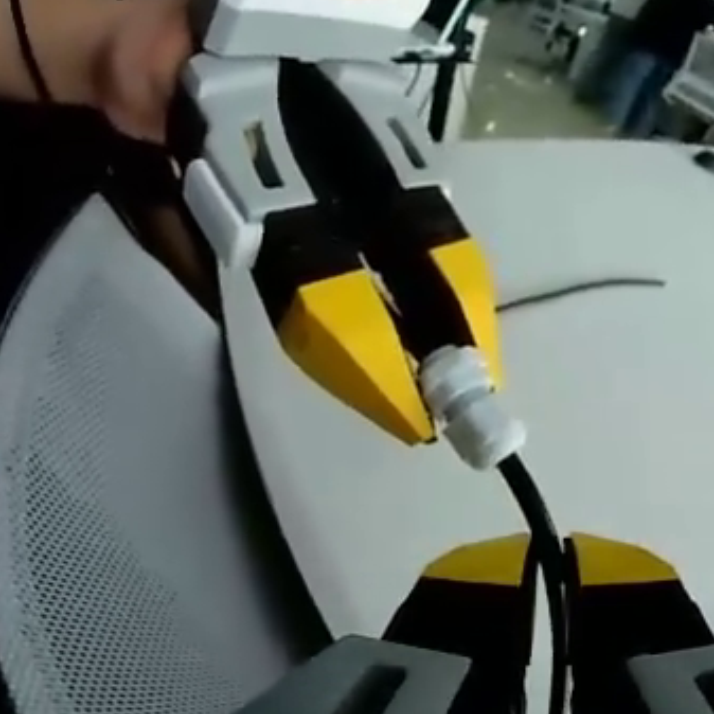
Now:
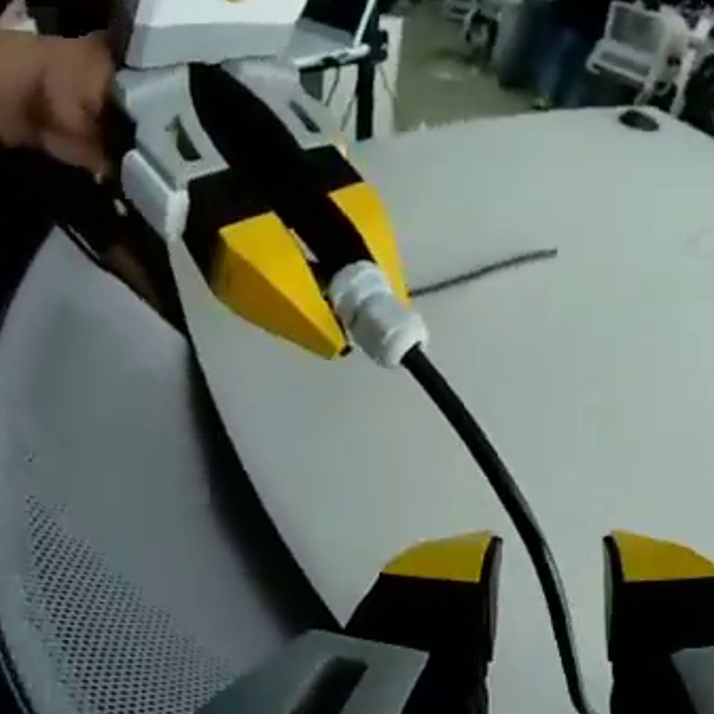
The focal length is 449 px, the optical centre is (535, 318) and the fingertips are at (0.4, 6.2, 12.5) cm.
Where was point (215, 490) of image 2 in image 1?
[229, 499]
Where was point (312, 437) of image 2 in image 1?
[341, 461]
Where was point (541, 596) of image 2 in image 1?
[547, 611]
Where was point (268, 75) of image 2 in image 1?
[369, 82]
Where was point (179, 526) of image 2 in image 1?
[189, 531]
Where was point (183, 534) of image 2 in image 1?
[189, 541]
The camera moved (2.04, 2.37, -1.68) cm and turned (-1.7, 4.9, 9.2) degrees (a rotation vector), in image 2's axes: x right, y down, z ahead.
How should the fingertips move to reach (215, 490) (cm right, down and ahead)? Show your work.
Match in image 1: (229, 499)
Lens distortion: too large to triangulate
Estimated depth: about 23.3 cm
Right of the camera: about -22.0 cm
Down from the camera: about 11.8 cm
Offset = (right, down, depth) - fingertips = (-22.0, 11.8, 23.3) - (0.4, 6.2, 12.5) = (-22.4, 5.6, 10.8) cm
Would closing now pinch that exact spot? no
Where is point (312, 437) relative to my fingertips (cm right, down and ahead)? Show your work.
Match in image 1: (341, 461)
Lens distortion: significant, but it mostly cancels in the depth
Without the rotation = (341, 461) rotated by (1.7, -4.9, -9.2) degrees = (322, 485)
Shift in y = 485 - 437 = 48 px
Pixels from centre = 485 - 318 = 167 px
Depth = (focal length * move down - pixels from centre * move ahead) / shift = (449 * 2.37 - 167 * (-1.68)) / 48 = (1064.13 - (-280.56)) / 48 = 1344.69 / 48 = 28.0 cm
Right of the camera: about -15.7 cm
Down from the camera: about 8.3 cm
Offset = (right, down, depth) - fingertips = (-15.7, 8.3, 28.0) - (0.4, 6.2, 12.5) = (-16.1, 2.1, 15.5) cm
Would closing now pinch that exact spot? no
